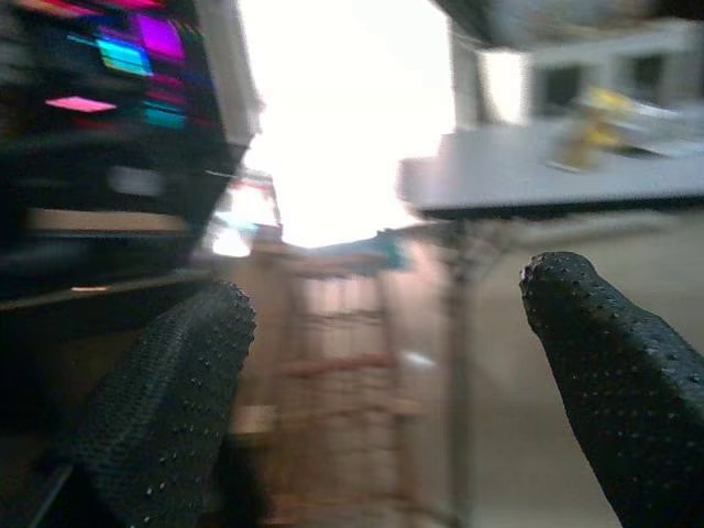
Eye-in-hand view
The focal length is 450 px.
<question>I need to know which is nearer the camera, the surface at <645, 56> or the surface at <222, 330>.</question>
<answer>the surface at <222, 330></answer>
<question>What distance is the surface at <116, 376> from the camera at (inches)? Roughly is fine.</question>
<answer>~3 inches</answer>
<question>How far is the surface at <180, 460> from me, looking through this camera (inches)? Roughly is fine.</question>
<answer>~3 inches</answer>
<question>How far does the surface at <209, 320> lie from the point of view of this shot (inches)? Roughly is fine.</question>
<answer>~3 inches</answer>
<question>Give me the range from the camera to the surface at <465, 491>. Report lengths in inches. Roughly is fine.</question>
<answer>~35 inches</answer>
<question>Range to the surface at <319, 366> (inches)? Roughly is fine.</question>
<answer>~38 inches</answer>
